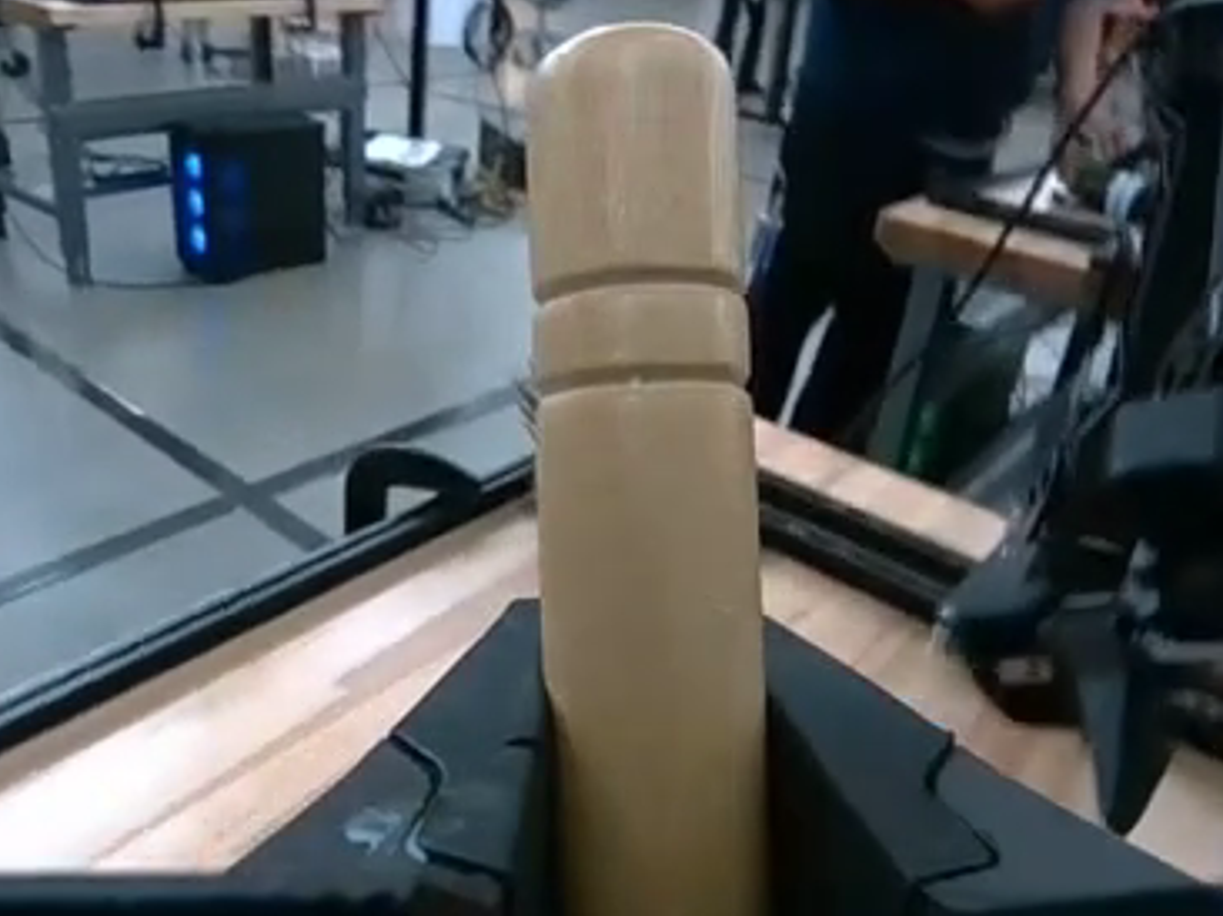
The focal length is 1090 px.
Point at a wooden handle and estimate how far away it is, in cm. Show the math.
Pixel: (633, 168)
Edge pixels: (543, 552), (756, 544)
Apparent size = √((756 − 543)² + (552 − 544)²) = 213 px
True size ≈ 1.7 cm
Depth = focal length × true size ÷ apparent size = 1090 × 1.7 ÷ 213 = 8.7 cm
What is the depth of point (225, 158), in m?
3.375
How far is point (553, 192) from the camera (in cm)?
8.7
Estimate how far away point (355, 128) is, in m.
3.911
